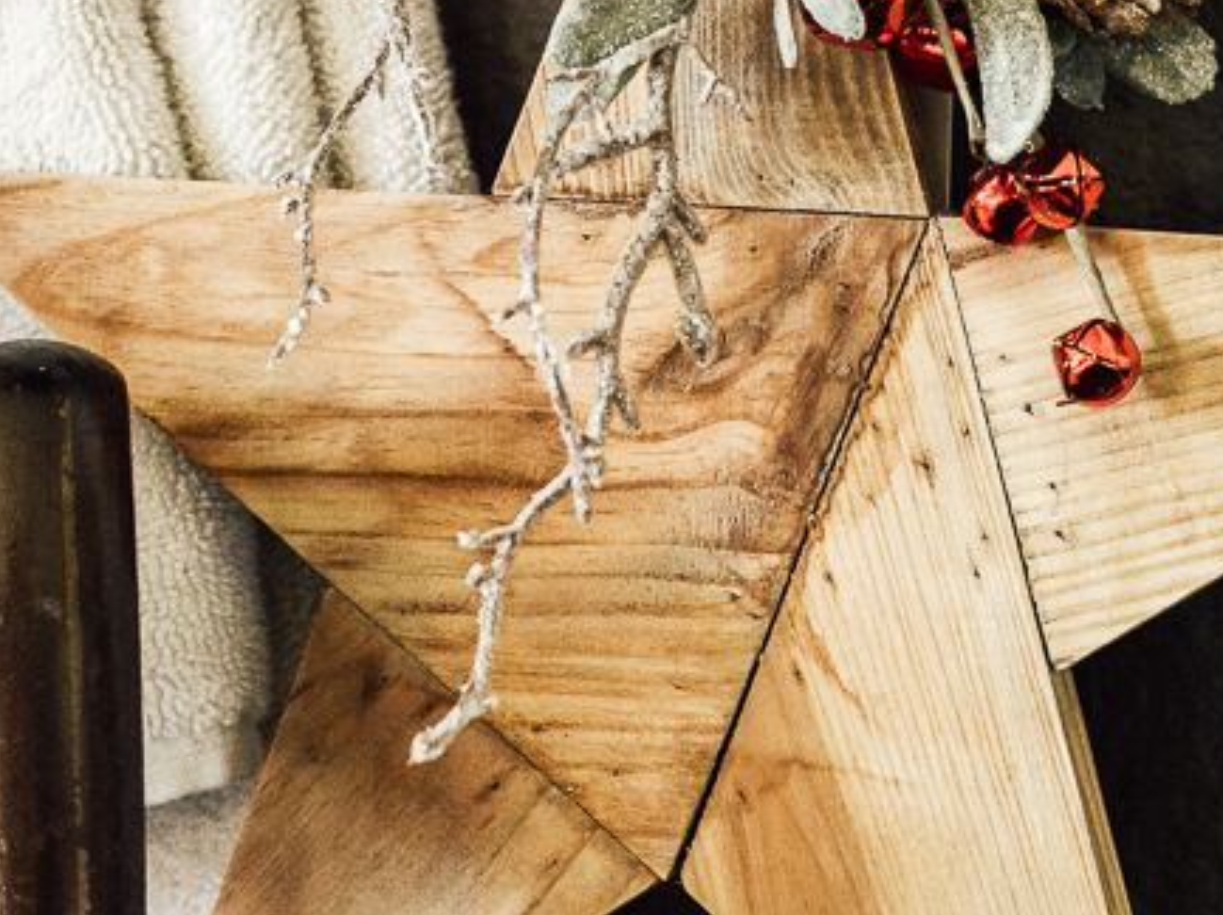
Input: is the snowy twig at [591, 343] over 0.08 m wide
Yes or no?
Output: no
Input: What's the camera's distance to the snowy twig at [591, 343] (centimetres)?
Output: Somewhere near 42.0 cm.
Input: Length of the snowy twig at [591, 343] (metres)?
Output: 0.165 m.
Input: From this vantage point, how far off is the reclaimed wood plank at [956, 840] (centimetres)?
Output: I'd estimate 48.4 cm.
